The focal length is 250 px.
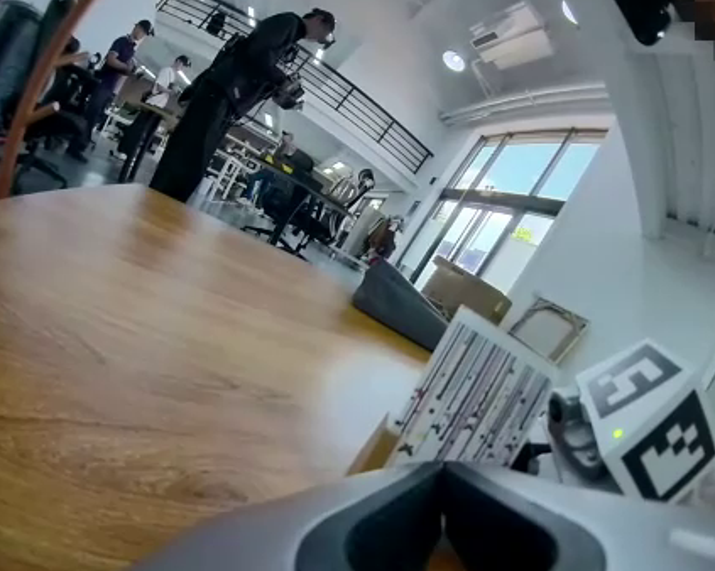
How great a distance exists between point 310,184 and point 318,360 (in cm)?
160.5

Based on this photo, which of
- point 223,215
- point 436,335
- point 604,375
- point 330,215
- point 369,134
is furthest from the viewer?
point 369,134

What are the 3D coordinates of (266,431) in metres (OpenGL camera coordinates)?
(-0.070, -0.099, -0.166)

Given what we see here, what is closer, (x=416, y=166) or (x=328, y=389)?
(x=328, y=389)

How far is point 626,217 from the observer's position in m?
1.832

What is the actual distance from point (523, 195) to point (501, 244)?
0.951 meters

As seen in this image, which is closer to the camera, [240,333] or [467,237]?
[240,333]

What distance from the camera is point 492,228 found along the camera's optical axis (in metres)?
3.949

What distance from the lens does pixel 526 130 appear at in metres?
4.178

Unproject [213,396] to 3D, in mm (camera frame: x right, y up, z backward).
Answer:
(-109, -75, -175)

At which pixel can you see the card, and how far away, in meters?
[472, 394], 0.136 meters

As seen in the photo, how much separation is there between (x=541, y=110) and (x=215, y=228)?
5634mm

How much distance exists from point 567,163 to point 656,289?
2838 millimetres

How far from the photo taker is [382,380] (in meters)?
0.329

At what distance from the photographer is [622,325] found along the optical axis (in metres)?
1.504

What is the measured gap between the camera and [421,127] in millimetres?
5958

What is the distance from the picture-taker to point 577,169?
2.959 m

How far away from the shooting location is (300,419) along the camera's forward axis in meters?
0.194
